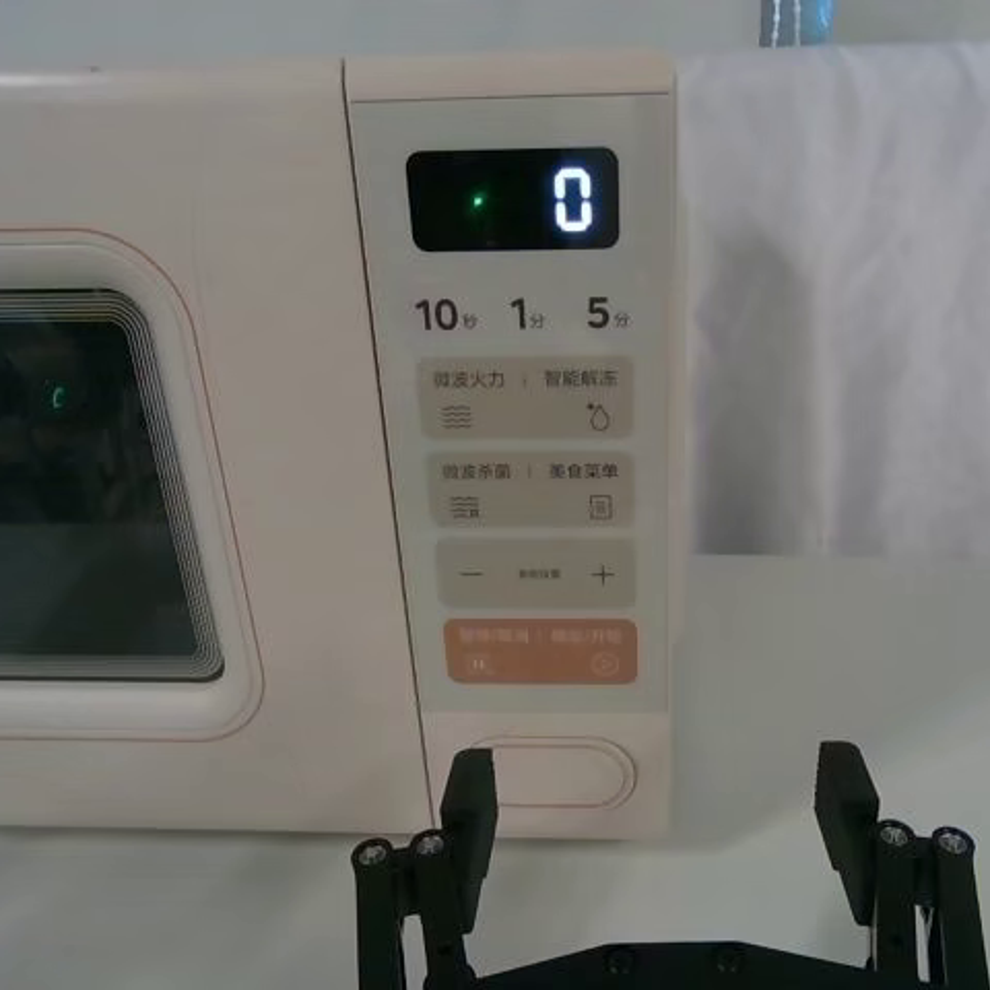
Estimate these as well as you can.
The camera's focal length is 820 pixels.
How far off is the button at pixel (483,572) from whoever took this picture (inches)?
9.3in
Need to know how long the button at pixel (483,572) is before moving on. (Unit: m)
0.057m
